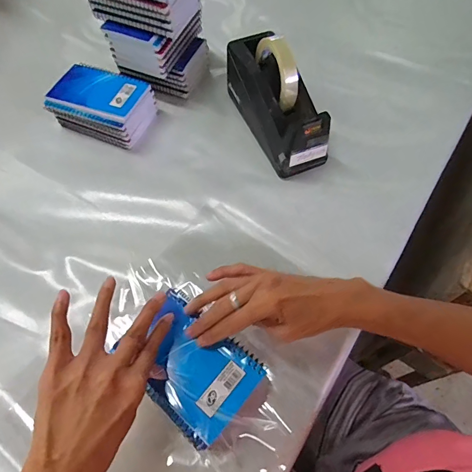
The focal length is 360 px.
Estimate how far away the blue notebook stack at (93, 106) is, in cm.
54.7
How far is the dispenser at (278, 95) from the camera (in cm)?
51.7
